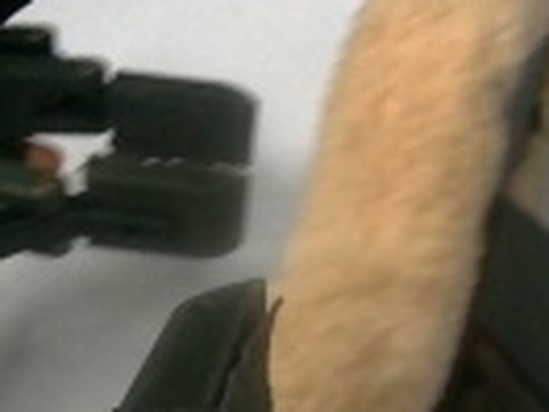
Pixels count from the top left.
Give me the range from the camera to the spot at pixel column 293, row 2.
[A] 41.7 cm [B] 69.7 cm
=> [A] 41.7 cm
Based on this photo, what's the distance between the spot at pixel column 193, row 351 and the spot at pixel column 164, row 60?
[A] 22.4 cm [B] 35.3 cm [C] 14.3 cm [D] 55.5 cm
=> [B] 35.3 cm
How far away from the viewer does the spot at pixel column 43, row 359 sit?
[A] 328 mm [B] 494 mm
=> [A] 328 mm
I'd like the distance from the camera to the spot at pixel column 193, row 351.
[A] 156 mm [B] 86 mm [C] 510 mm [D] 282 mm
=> [B] 86 mm
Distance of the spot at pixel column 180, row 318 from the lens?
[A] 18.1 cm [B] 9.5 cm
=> [B] 9.5 cm
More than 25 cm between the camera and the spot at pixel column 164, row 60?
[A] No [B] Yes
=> [B] Yes
